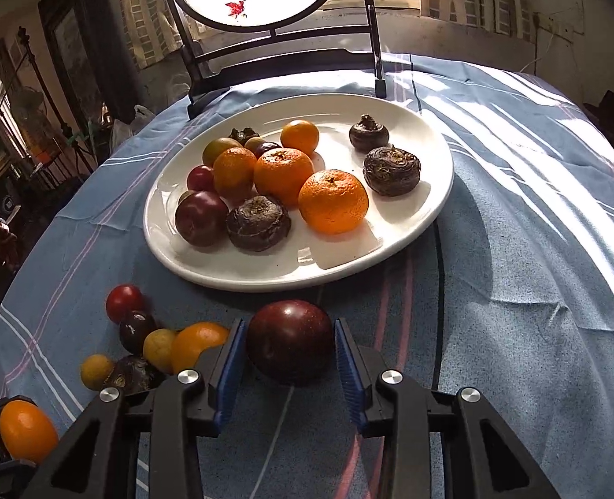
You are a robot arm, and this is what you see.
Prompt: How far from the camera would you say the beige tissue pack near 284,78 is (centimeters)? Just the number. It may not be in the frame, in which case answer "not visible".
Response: not visible

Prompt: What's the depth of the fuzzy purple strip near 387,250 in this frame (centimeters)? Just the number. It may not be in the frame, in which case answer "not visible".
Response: not visible

